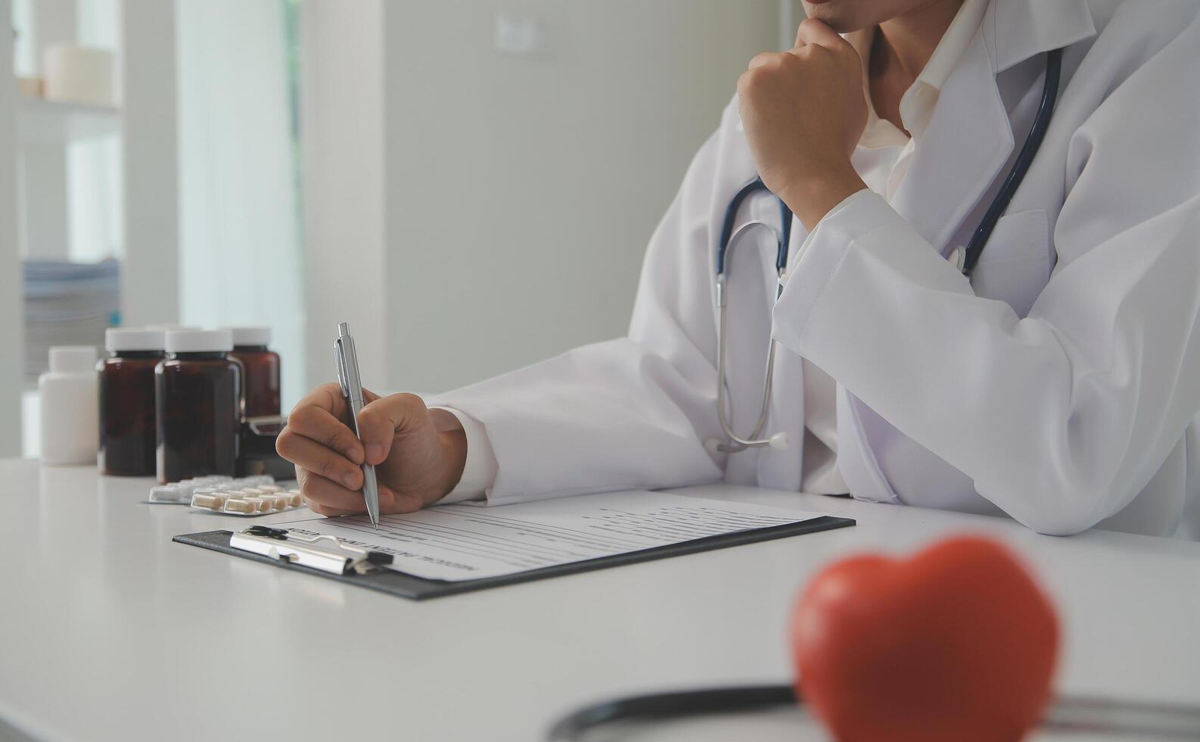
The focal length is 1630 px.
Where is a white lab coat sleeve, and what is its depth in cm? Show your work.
Pixel: (618, 379)
Edge pixels: (510, 502), (716, 135)
Apparent size = √((716 - 510)² + (502 - 135)²) = 421 px
True size ≈ 30.4 cm
Distance = focal length × true size / apparent size = 1630 × 30.4 / 421 = 117.7 cm
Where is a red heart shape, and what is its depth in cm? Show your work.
Pixel: (927, 645)
Edge pixels: (794, 650), (1056, 643)
Apparent size = √((1056 - 794)² + (650 - 643)²) = 262 px
True size ≈ 8.7 cm
Distance = focal length × true size / apparent size = 1630 × 8.7 / 262 = 54.1 cm
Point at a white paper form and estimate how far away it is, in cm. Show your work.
Pixel: (542, 530)
Edge pixels: (272, 525), (820, 515)
Apparent size = √((820 - 272)² + (525 - 515)²) = 548 px
True size ≈ 31.3 cm
Distance = focal length × true size / apparent size = 1630 × 31.3 / 548 = 93.1 cm
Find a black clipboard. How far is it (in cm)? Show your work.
Pixel: (455, 587)
Edge pixels: (172, 539), (849, 525)
Apparent size = √((849 - 172)² + (539 - 525)²) = 677 px
True size ≈ 34.6 cm
Distance = focal length × true size / apparent size = 1630 × 34.6 / 677 = 83.3 cm
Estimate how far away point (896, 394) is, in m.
0.966
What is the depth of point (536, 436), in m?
1.077
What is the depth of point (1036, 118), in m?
1.069
